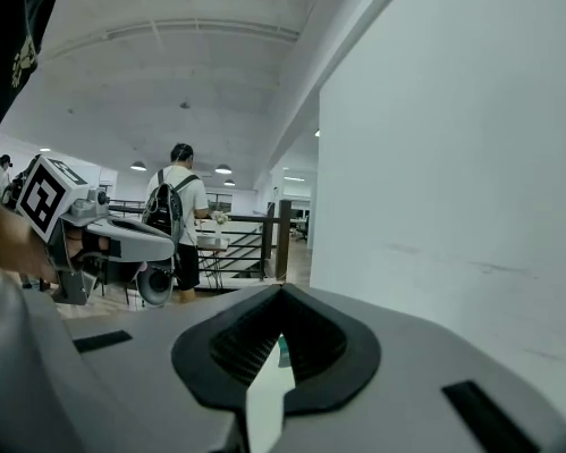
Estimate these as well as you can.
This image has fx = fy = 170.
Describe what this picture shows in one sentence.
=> A gripper's wide-angle view of a bright indoor space with a white wall on the right, a person in a white shirt seen from behind near a dark railing, and another handheld gripper device on the left.
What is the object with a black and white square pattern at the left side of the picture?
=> A cube-shaped visual marker
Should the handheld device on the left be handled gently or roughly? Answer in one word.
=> Gently
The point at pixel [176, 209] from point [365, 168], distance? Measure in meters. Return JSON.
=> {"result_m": 1.238}
